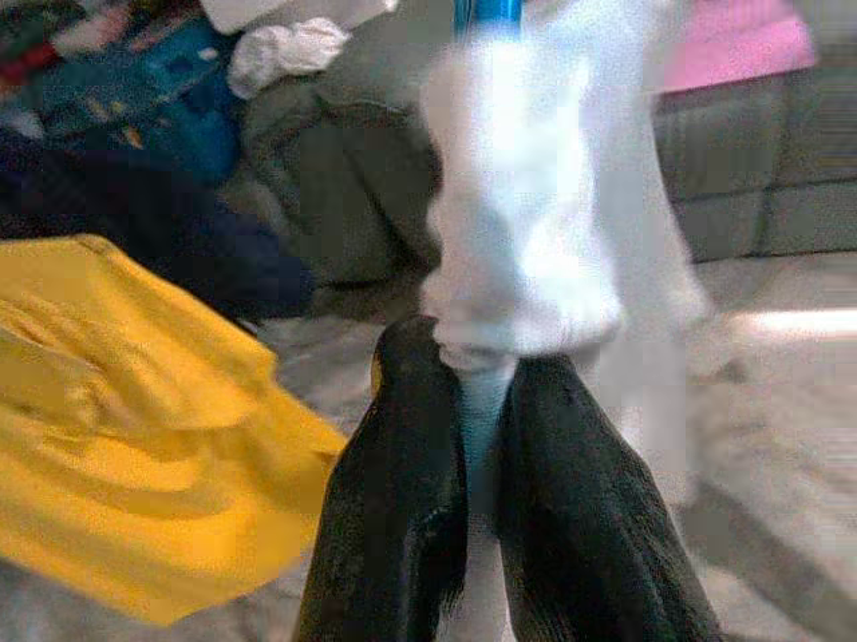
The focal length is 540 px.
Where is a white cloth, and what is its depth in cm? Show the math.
Location: (269, 54)
Edge pixels: (227, 73), (341, 29)
Apparent span = sqrt((341 - 227)**2 + (73 - 29)**2) = 122 px
Physical span ~ 24.0 cm
Distance from the camera = focal length * physical span / apparent span = 540 * 24.0 / 122 = 106.2 cm
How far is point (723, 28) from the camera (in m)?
0.869
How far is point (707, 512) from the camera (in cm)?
83.1
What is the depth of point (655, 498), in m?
0.062
